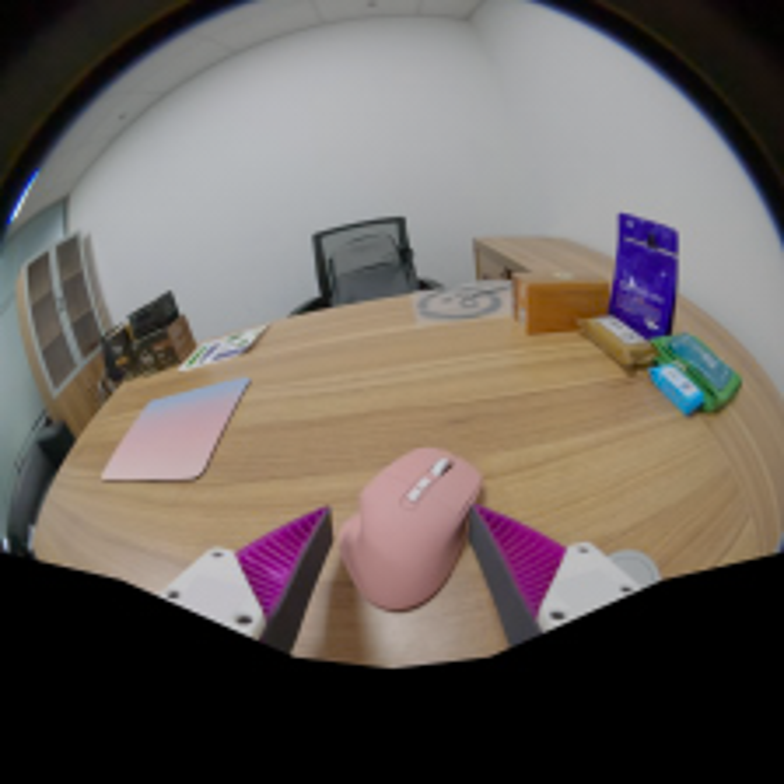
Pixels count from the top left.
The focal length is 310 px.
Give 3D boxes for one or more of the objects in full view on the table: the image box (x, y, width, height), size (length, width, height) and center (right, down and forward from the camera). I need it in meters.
pink computer mouse: [340, 448, 140, 161]; [0.105, 0.071, 0.045]; [0.016, 0.085, 0.179] m

